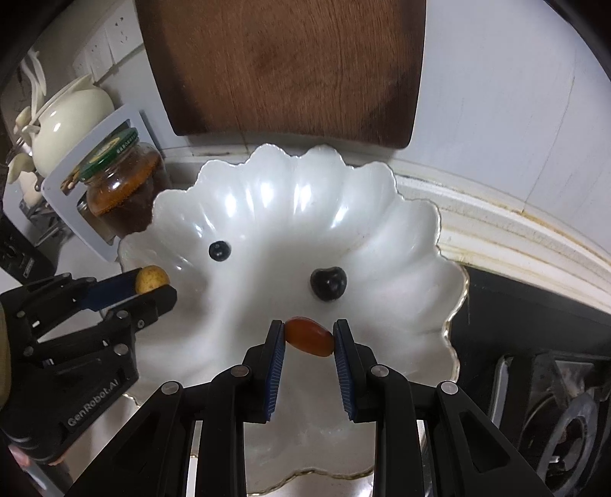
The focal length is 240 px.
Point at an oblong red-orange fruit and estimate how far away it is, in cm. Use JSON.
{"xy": [308, 337], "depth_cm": 11.0}
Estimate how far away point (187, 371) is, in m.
0.162
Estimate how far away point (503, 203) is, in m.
0.186
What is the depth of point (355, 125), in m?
0.162
